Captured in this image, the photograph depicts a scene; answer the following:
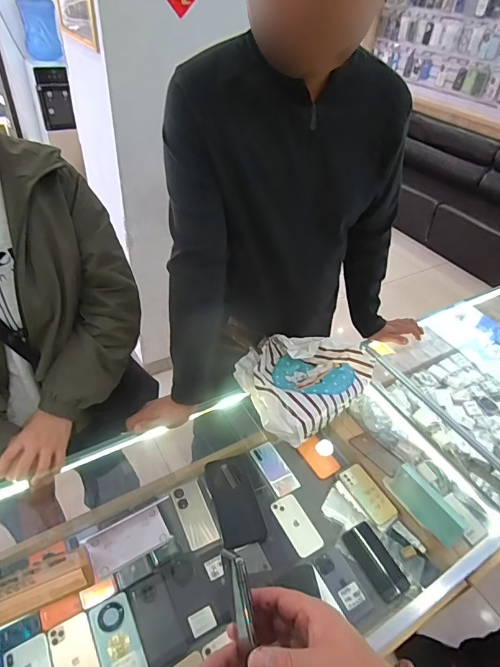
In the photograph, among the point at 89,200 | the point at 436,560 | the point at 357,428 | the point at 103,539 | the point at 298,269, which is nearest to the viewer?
the point at 103,539

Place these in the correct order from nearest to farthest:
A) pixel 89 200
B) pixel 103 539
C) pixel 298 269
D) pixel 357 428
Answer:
1. pixel 103 539
2. pixel 89 200
3. pixel 298 269
4. pixel 357 428

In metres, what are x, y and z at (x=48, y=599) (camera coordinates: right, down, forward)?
(-0.308, 0.406, 0.625)

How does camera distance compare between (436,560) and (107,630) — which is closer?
(107,630)

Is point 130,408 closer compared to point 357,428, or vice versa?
point 130,408

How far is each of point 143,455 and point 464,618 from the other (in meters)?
1.387

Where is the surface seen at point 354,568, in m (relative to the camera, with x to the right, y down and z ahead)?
(0.252, 0.564, 0.982)

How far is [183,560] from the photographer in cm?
96.6

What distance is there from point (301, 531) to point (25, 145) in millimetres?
1029

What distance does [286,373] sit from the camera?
38.59 inches

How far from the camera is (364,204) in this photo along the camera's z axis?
0.889 meters

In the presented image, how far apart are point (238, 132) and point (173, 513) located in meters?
0.888

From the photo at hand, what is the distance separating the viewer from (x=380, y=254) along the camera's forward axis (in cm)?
106.3

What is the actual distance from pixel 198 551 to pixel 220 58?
102.6 cm

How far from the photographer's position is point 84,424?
922mm

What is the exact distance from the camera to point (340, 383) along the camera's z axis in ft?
2.976

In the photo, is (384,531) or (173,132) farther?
(384,531)

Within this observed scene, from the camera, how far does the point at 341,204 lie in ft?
2.760

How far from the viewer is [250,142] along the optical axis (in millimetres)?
720

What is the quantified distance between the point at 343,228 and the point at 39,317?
62.8 cm

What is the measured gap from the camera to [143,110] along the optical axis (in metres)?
1.462

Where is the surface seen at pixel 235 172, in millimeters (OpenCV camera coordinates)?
(-26, -289, 731)

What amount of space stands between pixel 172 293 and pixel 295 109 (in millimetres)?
402
